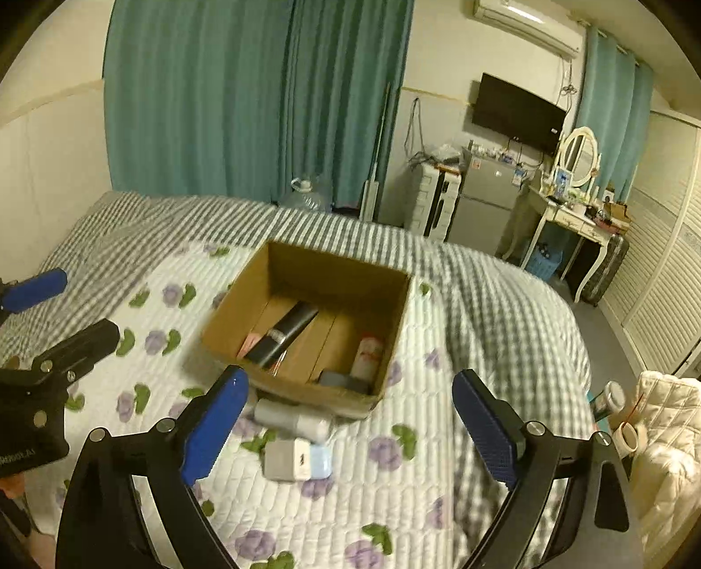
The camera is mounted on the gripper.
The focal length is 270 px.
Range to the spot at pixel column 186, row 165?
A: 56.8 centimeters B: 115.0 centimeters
B
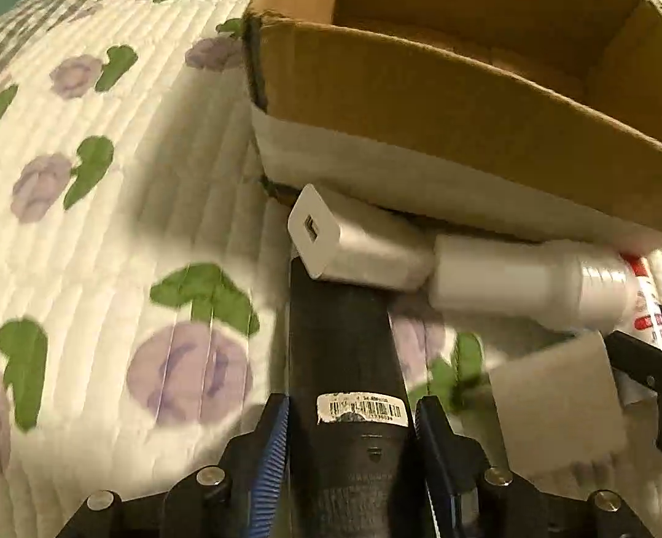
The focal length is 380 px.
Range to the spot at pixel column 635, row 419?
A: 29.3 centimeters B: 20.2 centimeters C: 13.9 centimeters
C
